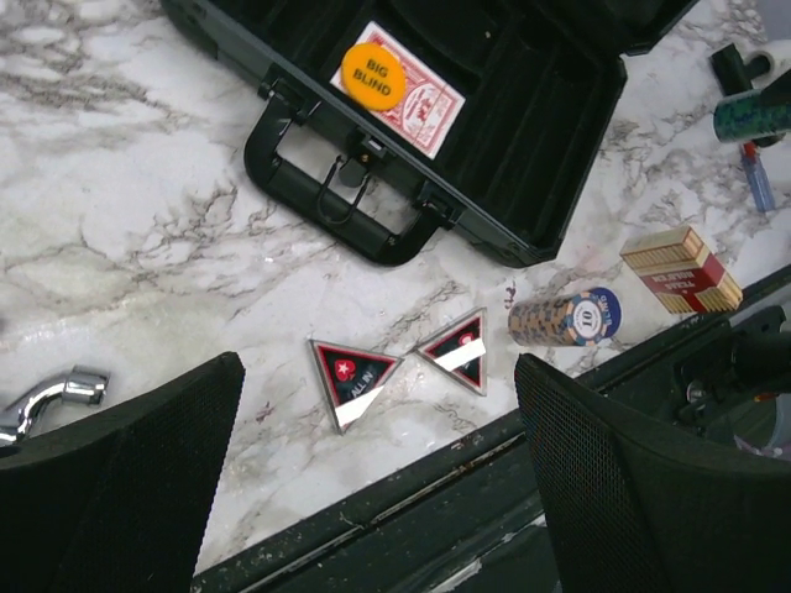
Depth-wise, along the approach, the yellow button lies in front of the fingers by 260 mm.
For the fingertips to be even with the case handle at (x=276, y=176), the arm must advance 184 mm.
The left-right offset of the yellow button with respect to the end effector is 12 mm to the left.
